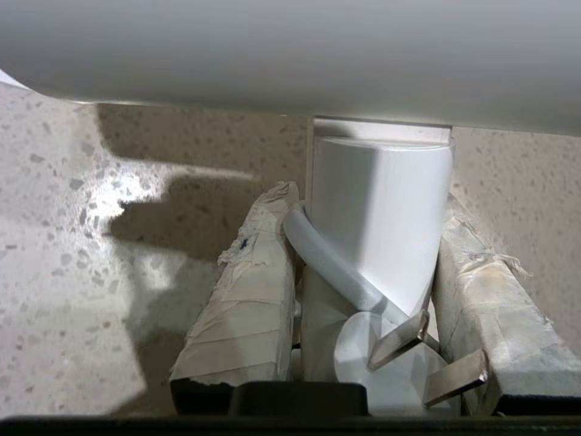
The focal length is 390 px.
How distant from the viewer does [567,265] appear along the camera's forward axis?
23.9 cm

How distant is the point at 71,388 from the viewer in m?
0.17

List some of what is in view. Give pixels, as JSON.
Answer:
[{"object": "dryer", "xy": [380, 224]}]

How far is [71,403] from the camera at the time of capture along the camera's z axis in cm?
16.8

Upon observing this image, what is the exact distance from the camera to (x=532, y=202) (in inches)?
9.14

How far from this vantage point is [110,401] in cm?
17.2

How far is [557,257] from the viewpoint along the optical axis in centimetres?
23.7
